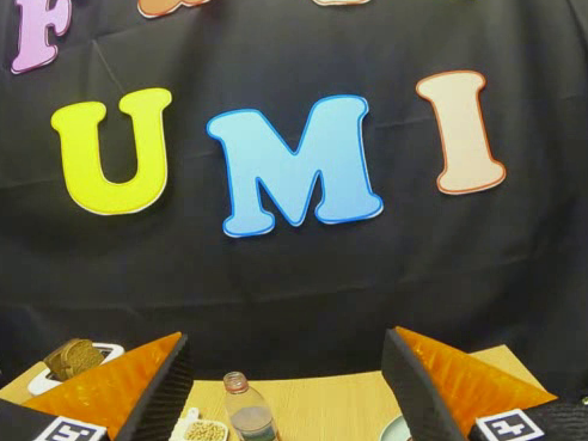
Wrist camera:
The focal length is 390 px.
Along the viewing direction, how far away is the spot at pixel <345, 177>? Tell me briefly.
The depth at the spot at pixel <345, 177> is 0.801 metres.
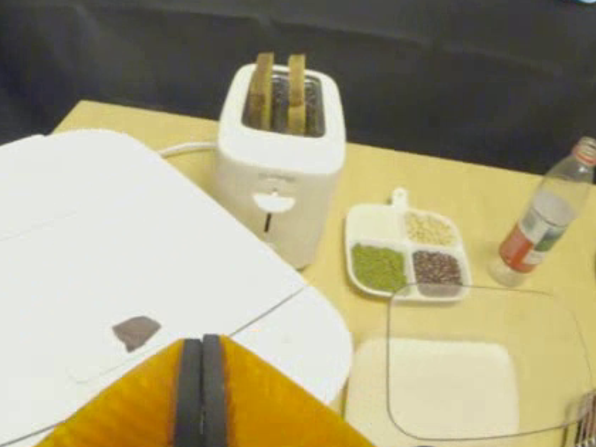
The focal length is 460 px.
Along the viewing direction, how far away is the spot at pixel <444, 335>? Tell me briefly.
The depth at the spot at pixel <444, 335> is 0.494 metres.
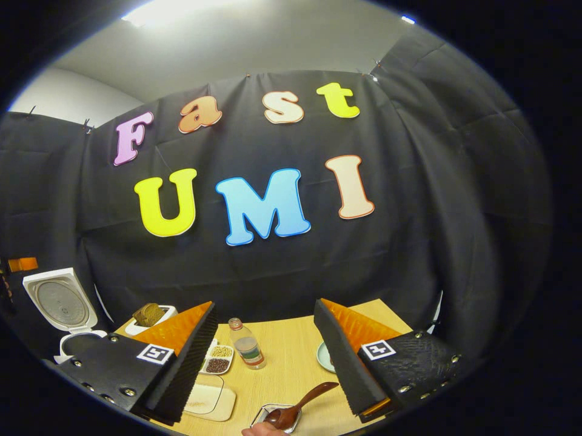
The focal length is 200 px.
Along the viewing direction, how far away is the spot at pixel <382, 204>? Tell me briefly.
The depth at the spot at pixel <382, 204> is 0.811 metres.
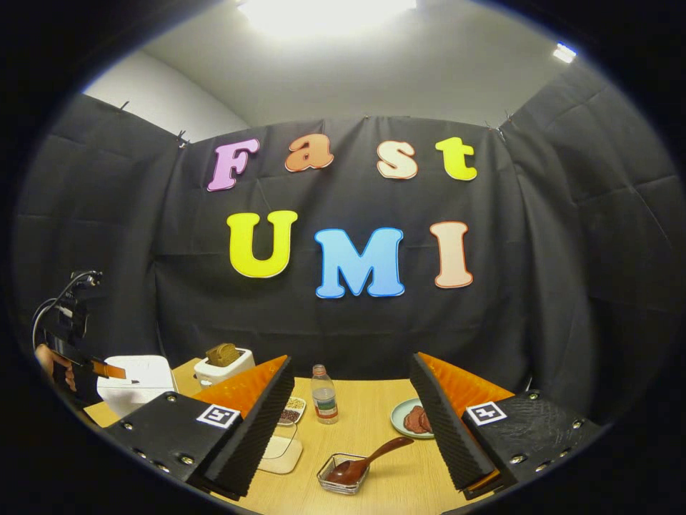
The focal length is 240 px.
Along the viewing direction, how far away is the spot at pixel <487, 144>? Tell me briefly.
The depth at the spot at pixel <487, 144> is 0.977 metres.
